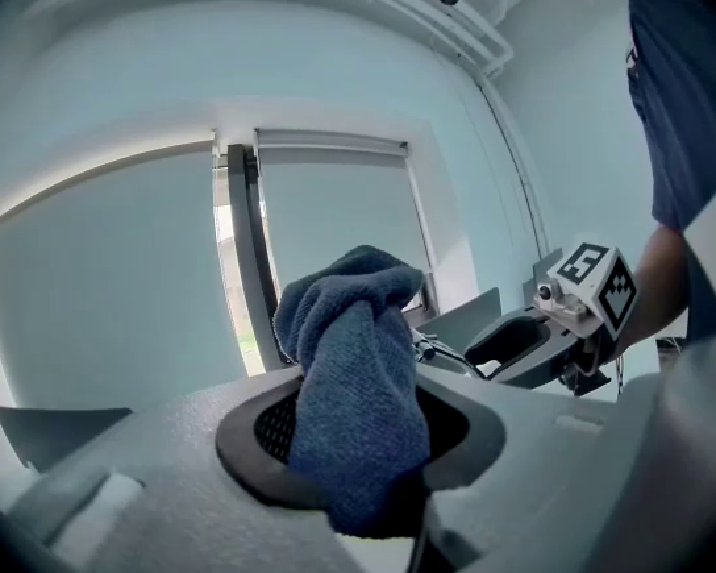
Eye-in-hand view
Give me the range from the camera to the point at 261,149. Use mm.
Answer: ~601 millimeters
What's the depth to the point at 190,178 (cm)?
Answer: ~46.7 centimeters
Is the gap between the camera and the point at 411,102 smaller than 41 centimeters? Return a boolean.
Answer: false
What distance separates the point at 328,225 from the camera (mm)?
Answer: ~726 millimeters
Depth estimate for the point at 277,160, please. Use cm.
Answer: ~63.8 centimeters
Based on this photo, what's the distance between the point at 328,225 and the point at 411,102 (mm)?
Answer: ~748 millimeters
